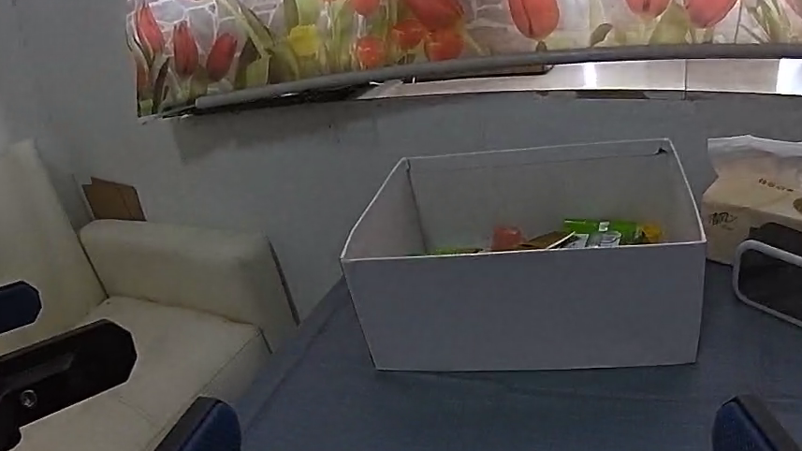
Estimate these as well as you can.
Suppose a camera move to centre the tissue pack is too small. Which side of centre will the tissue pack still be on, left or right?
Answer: right
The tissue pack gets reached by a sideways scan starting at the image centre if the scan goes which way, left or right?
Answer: right
